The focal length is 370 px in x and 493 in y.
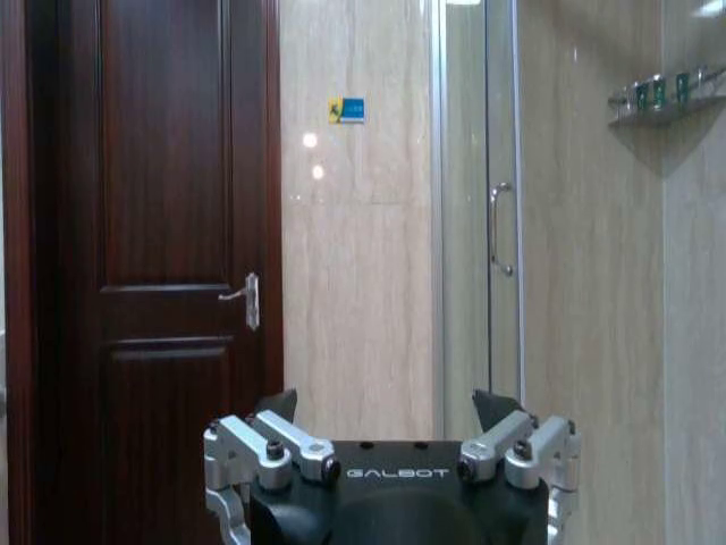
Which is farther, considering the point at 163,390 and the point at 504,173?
the point at 163,390

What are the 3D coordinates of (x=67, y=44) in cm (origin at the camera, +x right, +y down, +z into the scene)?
(-103.6, -60.3, 125.1)

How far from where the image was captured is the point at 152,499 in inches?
50.05

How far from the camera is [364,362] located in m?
1.266

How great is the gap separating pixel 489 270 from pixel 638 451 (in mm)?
1041

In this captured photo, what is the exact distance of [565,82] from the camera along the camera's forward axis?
1377 millimetres

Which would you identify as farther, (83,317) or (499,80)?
(83,317)

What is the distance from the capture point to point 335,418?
125.1cm

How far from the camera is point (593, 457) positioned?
1.371 meters

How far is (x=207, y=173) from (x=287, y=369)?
1.970 feet

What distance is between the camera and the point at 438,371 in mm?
1268

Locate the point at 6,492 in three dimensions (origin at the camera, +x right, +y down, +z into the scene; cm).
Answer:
(-112.4, 49.9, 112.9)

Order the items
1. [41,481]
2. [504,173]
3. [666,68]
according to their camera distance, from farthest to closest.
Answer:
[666,68] → [41,481] → [504,173]

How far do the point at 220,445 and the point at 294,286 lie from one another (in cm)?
109.8

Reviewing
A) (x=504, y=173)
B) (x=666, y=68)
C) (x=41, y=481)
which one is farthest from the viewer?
(x=666, y=68)

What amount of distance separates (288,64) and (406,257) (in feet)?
2.105

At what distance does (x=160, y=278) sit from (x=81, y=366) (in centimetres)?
34.2

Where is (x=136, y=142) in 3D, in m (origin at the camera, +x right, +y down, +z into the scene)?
(-0.814, -0.358, 1.277)

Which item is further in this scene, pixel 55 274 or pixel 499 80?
pixel 55 274

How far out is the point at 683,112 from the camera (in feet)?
4.386

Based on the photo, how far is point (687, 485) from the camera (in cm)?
132.2

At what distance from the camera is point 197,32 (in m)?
1.308

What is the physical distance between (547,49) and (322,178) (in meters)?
0.922
